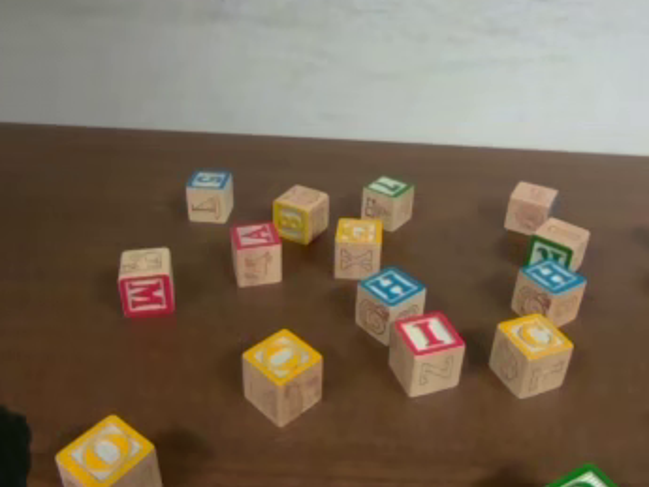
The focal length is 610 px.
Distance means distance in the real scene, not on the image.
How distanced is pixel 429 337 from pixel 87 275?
24.1 centimetres

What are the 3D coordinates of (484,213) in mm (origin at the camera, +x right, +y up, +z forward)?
(133, 25, 506)

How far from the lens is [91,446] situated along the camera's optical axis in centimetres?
26.3

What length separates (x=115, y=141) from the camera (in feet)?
2.027

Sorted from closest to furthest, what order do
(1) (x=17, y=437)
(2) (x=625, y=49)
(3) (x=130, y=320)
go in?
(1) (x=17, y=437), (3) (x=130, y=320), (2) (x=625, y=49)

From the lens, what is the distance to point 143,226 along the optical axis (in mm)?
478

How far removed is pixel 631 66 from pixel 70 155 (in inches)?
21.41

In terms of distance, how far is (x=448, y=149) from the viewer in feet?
2.038

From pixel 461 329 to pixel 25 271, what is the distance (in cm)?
29.9

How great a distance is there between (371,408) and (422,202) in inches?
9.46

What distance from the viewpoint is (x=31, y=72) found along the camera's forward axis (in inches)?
24.64

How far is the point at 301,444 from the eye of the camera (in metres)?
0.305

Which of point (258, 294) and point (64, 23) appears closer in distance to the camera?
point (258, 294)

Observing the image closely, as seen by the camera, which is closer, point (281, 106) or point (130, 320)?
point (130, 320)

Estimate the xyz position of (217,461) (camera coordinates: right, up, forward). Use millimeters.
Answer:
(-51, -104, 295)

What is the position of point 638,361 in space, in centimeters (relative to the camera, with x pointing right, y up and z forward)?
(18.6, -7.0, 36.1)

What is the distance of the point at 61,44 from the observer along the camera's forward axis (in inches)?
23.87

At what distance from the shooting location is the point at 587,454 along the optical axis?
0.996 ft

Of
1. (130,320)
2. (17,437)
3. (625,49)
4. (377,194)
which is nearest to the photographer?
(17,437)

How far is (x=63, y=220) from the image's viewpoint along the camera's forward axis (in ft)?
1.591

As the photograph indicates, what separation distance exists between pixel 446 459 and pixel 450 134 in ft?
1.293

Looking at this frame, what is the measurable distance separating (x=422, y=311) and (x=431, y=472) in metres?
0.101

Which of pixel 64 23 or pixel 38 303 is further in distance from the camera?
pixel 64 23
